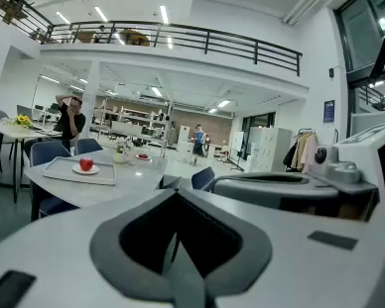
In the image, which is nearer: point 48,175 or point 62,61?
point 48,175

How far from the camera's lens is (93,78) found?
2.787 meters

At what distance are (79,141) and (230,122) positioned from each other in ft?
18.453

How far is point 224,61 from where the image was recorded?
291.1cm

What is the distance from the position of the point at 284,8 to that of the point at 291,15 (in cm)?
29.7

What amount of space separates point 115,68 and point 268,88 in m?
3.903

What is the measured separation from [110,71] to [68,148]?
2801 millimetres

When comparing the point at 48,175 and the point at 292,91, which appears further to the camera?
the point at 292,91

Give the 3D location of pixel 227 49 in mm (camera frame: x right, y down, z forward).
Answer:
(927, -2474, 3045)

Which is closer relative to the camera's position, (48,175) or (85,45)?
(48,175)

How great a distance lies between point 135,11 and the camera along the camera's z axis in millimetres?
2915

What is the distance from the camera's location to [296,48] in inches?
122.15

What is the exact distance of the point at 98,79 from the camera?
281.0 centimetres

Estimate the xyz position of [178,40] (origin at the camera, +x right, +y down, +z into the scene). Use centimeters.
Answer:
(-29.9, -274.7, 293.8)

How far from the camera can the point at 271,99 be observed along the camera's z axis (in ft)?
12.967

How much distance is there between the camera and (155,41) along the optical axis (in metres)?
2.888

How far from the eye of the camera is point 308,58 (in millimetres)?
2900

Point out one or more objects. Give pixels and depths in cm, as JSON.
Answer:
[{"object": "person", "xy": [68, 117], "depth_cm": 170.8}, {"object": "apple", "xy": [88, 163], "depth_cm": 73.5}]
